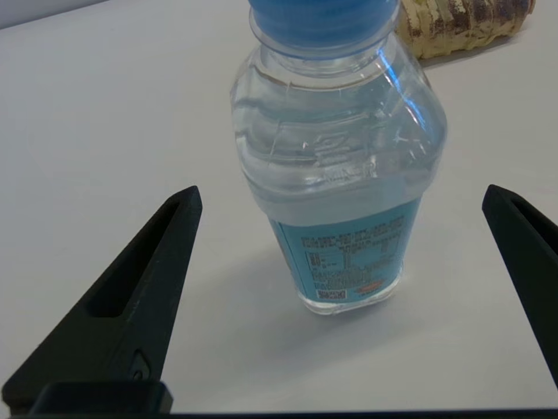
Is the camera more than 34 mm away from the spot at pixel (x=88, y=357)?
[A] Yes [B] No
[A] Yes
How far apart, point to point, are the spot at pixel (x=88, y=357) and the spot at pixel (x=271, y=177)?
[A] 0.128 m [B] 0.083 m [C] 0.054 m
[C] 0.054 m
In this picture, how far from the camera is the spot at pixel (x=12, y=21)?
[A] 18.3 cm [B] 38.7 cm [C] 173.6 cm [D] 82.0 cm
[B] 38.7 cm
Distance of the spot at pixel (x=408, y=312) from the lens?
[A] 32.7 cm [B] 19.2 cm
[B] 19.2 cm
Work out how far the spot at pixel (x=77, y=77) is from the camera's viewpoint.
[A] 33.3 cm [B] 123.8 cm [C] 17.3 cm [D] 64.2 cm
[A] 33.3 cm
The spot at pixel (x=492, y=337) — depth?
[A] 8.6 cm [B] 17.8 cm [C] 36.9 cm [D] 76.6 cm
[B] 17.8 cm
